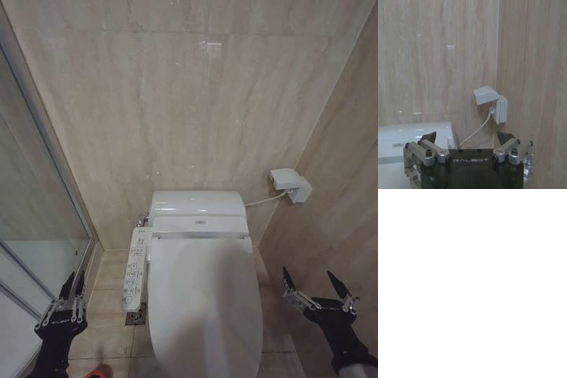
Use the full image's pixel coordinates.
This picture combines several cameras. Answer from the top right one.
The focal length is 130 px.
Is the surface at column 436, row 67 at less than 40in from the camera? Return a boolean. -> true
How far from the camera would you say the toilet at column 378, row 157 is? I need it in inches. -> 16.3in
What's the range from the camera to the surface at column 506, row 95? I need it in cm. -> 65.1cm
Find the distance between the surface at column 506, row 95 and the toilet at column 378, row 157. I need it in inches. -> 22.4in
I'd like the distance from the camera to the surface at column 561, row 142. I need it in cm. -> 35.9cm
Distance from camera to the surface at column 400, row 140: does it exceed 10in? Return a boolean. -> true
